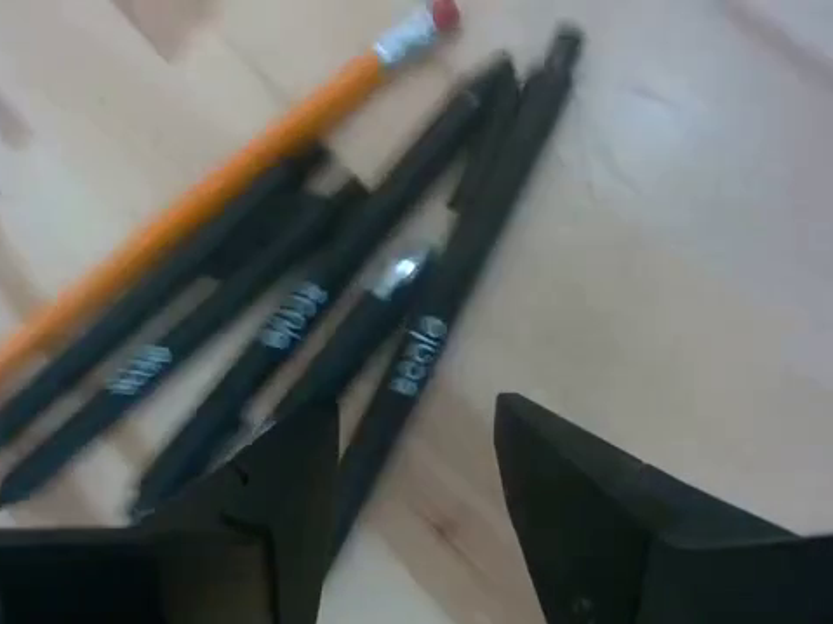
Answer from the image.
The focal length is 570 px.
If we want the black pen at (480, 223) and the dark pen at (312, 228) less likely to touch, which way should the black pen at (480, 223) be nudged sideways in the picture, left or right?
Right
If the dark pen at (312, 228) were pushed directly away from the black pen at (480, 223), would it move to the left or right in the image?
Left
